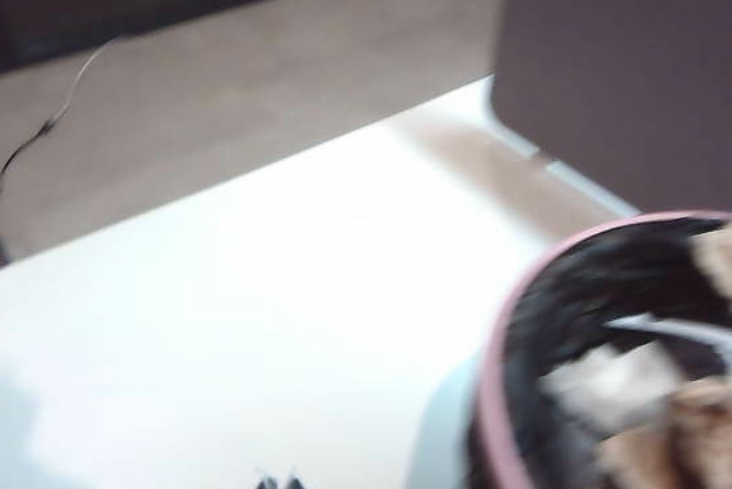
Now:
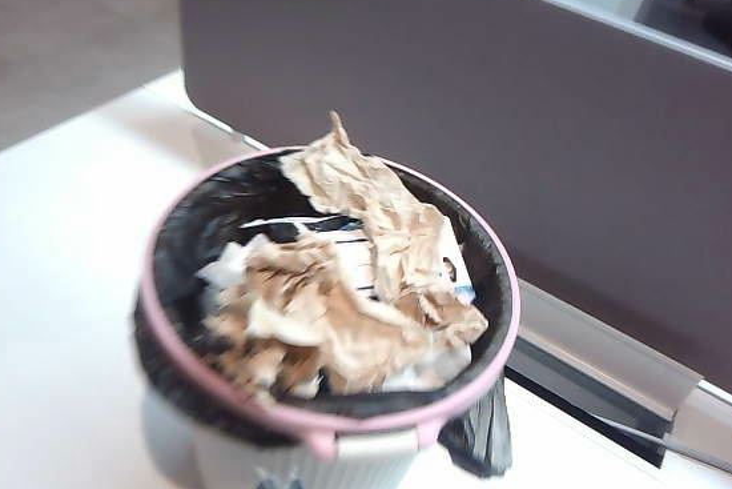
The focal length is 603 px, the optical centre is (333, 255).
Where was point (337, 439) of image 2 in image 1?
out of view
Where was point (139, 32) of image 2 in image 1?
[419, 37]
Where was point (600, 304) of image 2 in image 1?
out of view
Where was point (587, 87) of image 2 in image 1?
out of view
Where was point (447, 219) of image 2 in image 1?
out of view
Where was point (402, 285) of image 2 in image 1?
out of view
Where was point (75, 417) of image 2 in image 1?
[329, 480]
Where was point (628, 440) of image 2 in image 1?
out of view
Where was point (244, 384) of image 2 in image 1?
out of view
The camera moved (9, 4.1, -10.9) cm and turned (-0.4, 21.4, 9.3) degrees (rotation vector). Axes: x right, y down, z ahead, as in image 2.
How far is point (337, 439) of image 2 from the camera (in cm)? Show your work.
In image 1: out of view, so can't triangulate
Depth ≈ 32.2 cm
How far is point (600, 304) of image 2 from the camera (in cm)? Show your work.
In image 1: out of view, so can't triangulate
Depth ≈ 70.9 cm
